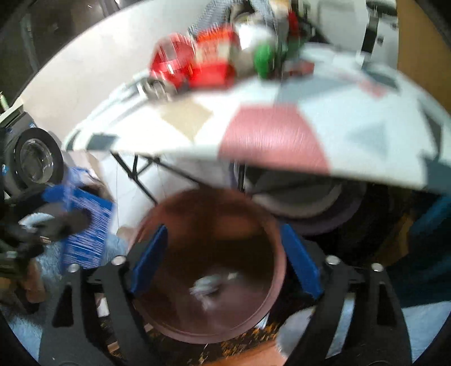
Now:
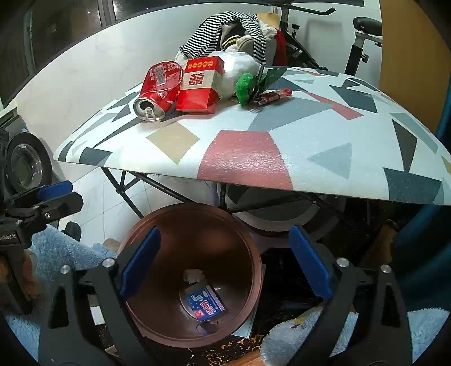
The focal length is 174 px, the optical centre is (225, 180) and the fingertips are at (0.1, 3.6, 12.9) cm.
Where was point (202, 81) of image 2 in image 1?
[217, 55]
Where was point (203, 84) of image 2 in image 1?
[218, 58]
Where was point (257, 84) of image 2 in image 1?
[278, 56]
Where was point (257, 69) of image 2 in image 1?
[275, 41]
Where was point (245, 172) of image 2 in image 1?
[275, 151]
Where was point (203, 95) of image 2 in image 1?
[219, 69]
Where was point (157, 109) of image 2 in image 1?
[169, 88]
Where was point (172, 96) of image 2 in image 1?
[184, 73]
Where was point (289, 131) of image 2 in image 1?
[318, 107]
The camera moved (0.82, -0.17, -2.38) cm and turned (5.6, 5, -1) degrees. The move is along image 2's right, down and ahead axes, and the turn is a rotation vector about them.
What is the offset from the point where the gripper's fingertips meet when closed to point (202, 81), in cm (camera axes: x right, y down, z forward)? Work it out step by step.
Same point in image 1: (217, 55)
Lens distortion: too large to triangulate
Depth by eye ≈ 21.5 cm
Right of the camera ≈ -3.2 cm
Down from the camera ≈ -14.0 cm
Offset = (right, down, depth) - fingertips = (-3.2, -14.0, 21.5) - (0.1, 3.6, 12.9) = (-3.3, -17.6, 8.6) cm
Between the fingers? no
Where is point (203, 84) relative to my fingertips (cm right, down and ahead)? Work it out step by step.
Same point in image 1: (218, 58)
Lens distortion: too large to triangulate
Depth by eye ≈ 21.5 cm
Right of the camera ≈ -3.0 cm
Down from the camera ≈ -13.5 cm
Offset = (right, down, depth) - fingertips = (-3.0, -13.5, 21.5) - (0.1, 3.6, 12.9) = (-3.1, -17.1, 8.6) cm
Between the fingers? no
